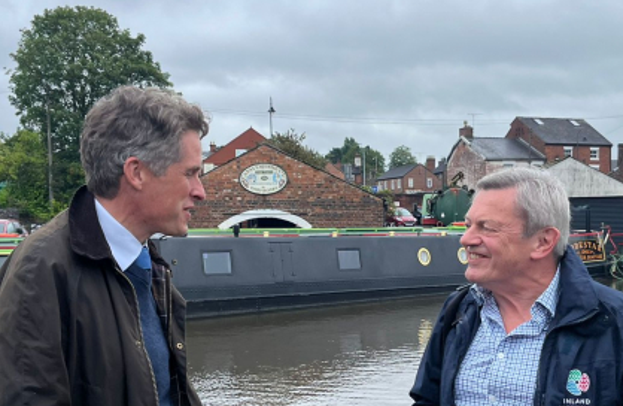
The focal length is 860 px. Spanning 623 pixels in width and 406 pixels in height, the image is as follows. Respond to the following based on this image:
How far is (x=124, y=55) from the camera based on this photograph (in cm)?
4633

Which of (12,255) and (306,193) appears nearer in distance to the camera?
(12,255)

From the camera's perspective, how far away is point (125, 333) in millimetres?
2046

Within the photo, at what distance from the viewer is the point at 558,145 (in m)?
52.9

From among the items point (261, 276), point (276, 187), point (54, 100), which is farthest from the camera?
point (54, 100)

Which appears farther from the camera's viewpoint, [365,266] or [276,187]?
[276,187]

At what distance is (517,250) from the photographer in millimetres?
2363

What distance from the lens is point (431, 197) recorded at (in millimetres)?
32415

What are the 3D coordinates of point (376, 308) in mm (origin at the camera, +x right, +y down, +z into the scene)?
(1394, 2250, 18166)

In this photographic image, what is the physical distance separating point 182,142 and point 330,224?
2221cm

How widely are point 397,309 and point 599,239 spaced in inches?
376

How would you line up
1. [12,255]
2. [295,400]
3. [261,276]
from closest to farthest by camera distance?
[12,255] → [295,400] → [261,276]

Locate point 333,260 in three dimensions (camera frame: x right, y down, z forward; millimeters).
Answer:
(486, 1261, 18712)

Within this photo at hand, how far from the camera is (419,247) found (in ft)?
66.2

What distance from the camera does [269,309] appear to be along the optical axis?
57.9ft

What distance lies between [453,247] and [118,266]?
62.9 ft

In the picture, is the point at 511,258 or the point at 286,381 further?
the point at 286,381

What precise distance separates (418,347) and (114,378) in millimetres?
11466

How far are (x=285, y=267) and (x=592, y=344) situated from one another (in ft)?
52.4

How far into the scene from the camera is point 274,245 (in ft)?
59.7

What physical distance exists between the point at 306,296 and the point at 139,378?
633 inches

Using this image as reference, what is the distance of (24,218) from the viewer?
3859 centimetres

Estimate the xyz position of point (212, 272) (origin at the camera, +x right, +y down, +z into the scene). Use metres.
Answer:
(-1.94, 1.38, 17.15)
